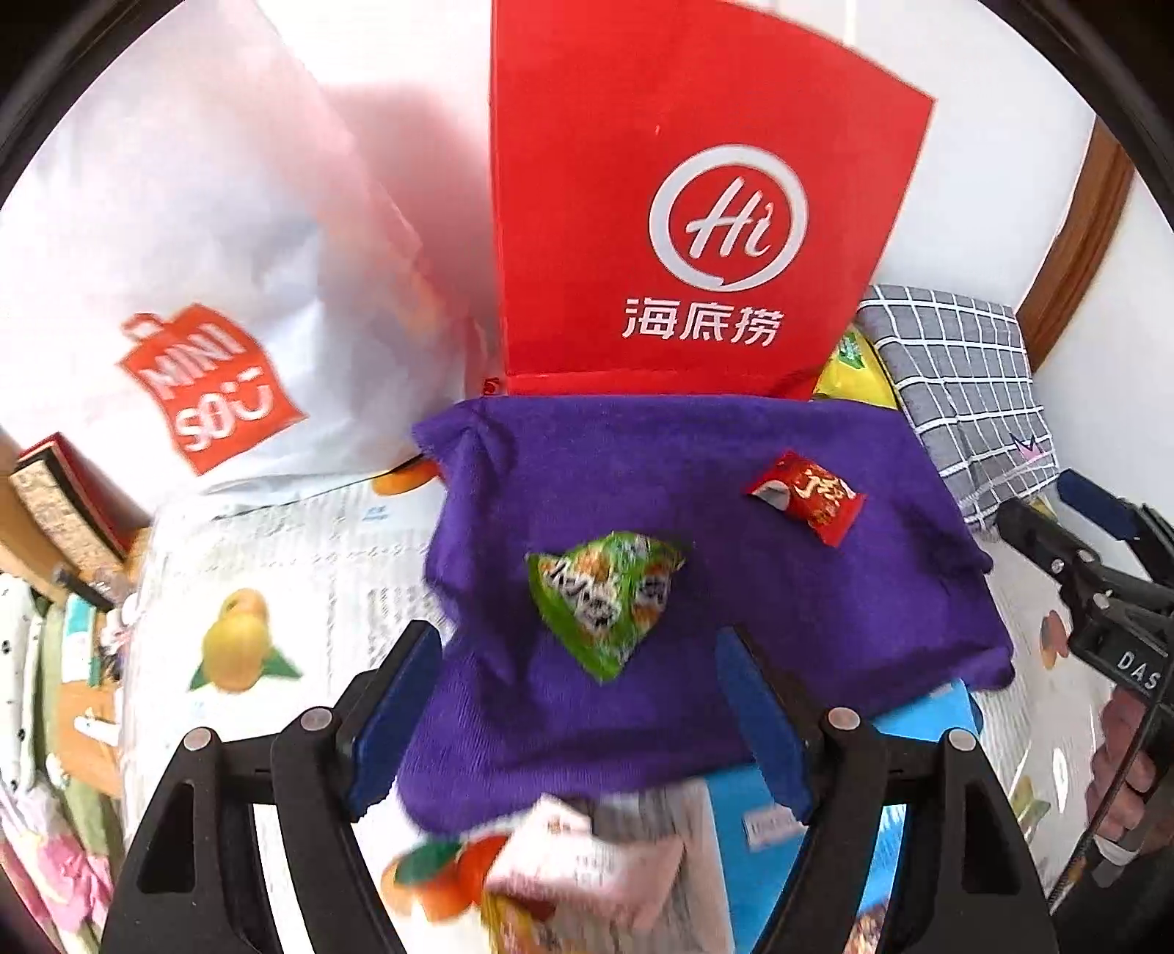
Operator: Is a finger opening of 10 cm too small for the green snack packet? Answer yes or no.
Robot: no
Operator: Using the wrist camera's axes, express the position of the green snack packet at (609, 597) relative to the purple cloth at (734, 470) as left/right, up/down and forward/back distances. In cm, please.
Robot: left 8.8 cm, then down 6.5 cm, then back 8.3 cm
